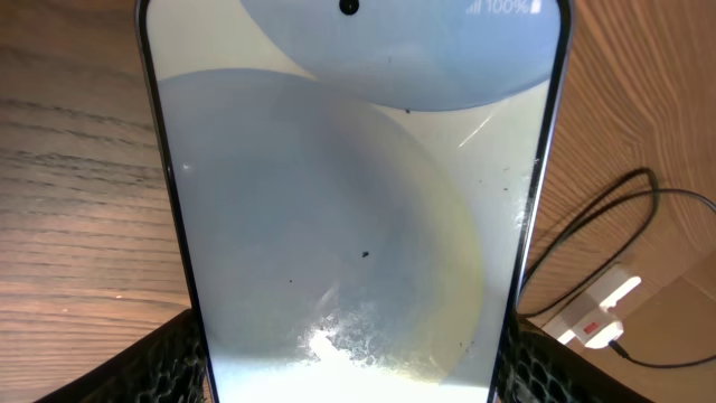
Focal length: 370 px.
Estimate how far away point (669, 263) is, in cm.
60.5
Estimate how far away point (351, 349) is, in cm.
9.0
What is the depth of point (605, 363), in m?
0.774
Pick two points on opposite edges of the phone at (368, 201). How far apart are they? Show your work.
Actual size ≈ 7.4 cm
Endpoints: (171, 201), (536, 201)
Size in pixels = 536 - 171 = 365 px
